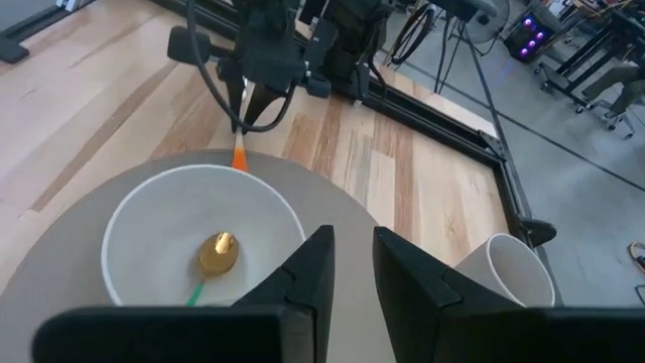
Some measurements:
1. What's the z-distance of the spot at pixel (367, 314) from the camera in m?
0.343 meters
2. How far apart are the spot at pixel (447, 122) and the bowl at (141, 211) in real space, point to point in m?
0.559 meters
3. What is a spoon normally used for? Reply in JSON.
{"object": "spoon", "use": "eating, stirring or serving food"}
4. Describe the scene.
A wooden tabletop holds a round grey mat with a white bowl on it, and a gold-coloured spoon head with a green handle rests in the bowl. Black gripper jaws reach in from the bottom, and another black robotic device is at the far side of the table. A grey floor with cables and equipment is visible in the background.
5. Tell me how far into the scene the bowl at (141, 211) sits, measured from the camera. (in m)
0.258 meters
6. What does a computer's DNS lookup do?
Turns domain names into IP addresses.
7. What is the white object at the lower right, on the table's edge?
It looks like a plain white cup.
